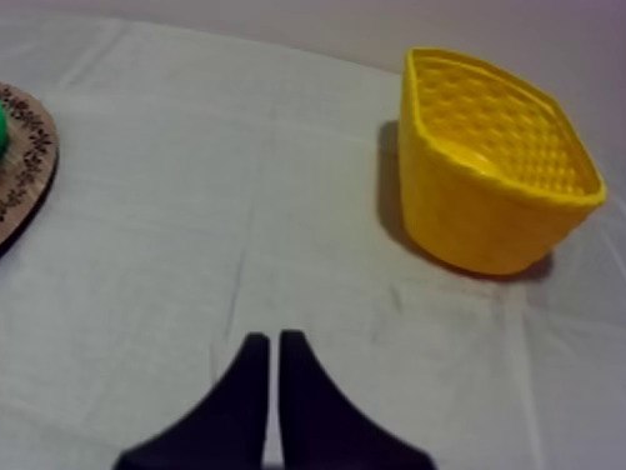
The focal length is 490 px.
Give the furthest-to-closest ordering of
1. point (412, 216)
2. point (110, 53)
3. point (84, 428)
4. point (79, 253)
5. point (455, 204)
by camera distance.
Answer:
1. point (110, 53)
2. point (412, 216)
3. point (455, 204)
4. point (79, 253)
5. point (84, 428)

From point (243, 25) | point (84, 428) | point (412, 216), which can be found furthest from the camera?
point (243, 25)

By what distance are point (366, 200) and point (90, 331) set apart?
25.4 centimetres

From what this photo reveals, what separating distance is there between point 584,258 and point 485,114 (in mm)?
186

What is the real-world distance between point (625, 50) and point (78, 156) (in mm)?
716

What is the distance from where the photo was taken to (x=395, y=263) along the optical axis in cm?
38.0

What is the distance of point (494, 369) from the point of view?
0.330 meters

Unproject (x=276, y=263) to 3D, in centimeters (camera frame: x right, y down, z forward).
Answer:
(-2.6, 2.0, 35.2)

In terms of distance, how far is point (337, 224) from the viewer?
15.51 inches

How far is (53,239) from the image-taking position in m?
0.315

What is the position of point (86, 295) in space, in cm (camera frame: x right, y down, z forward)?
(-14.8, 4.0, 29.2)

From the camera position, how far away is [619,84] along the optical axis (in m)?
0.603

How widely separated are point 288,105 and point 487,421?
14.29 inches

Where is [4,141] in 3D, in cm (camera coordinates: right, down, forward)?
(-25.9, -7.9, 34.5)

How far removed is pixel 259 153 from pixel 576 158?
0.966 feet

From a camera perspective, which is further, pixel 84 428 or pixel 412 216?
pixel 412 216

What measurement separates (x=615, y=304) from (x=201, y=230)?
0.395 metres

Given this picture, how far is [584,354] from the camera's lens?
14.19 inches

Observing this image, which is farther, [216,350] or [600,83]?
[600,83]

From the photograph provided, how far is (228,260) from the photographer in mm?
342

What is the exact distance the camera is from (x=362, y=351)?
1.036ft

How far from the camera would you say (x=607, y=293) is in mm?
423
